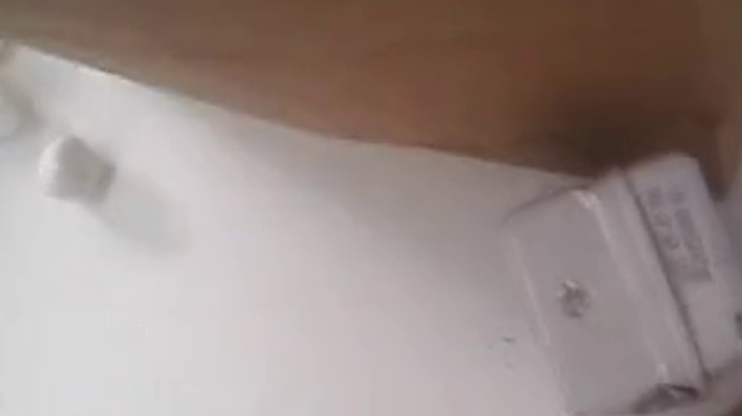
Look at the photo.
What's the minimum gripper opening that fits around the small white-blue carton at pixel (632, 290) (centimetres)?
4.4 centimetres

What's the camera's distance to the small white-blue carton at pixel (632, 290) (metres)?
0.237 metres

